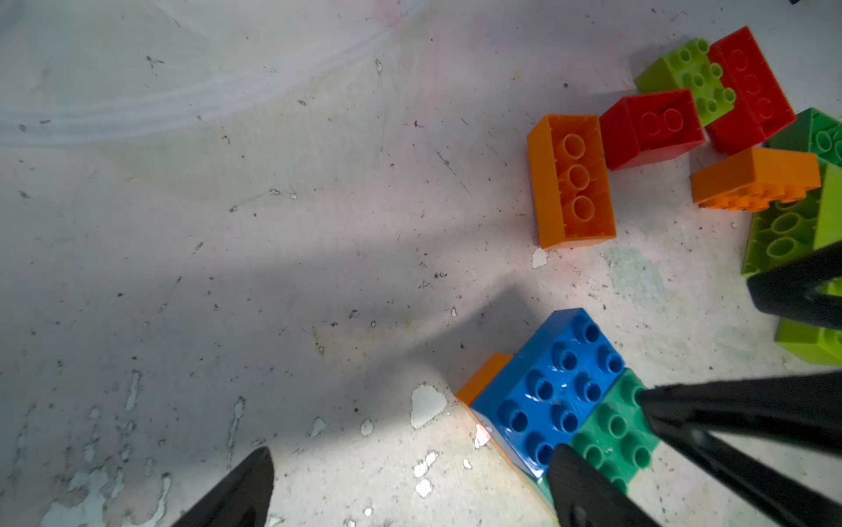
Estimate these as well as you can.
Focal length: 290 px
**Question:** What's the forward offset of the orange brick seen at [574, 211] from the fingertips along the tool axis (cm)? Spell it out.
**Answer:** nine centimetres

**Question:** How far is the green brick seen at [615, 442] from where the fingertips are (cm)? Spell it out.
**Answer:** nine centimetres

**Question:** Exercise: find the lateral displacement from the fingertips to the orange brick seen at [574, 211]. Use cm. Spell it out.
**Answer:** nine centimetres right

